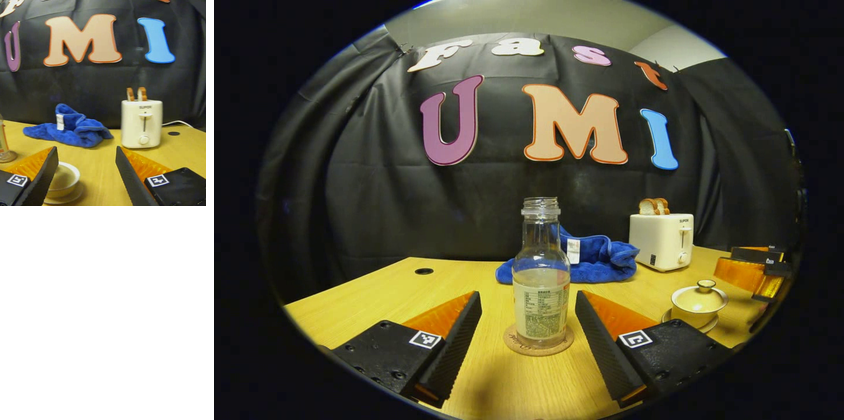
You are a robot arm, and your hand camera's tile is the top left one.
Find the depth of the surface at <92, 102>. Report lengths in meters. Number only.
0.617
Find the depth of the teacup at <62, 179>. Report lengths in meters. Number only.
0.141
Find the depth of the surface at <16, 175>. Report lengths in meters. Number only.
0.065
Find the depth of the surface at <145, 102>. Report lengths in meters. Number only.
0.361
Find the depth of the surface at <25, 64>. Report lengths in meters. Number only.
0.573
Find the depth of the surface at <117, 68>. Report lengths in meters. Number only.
0.581
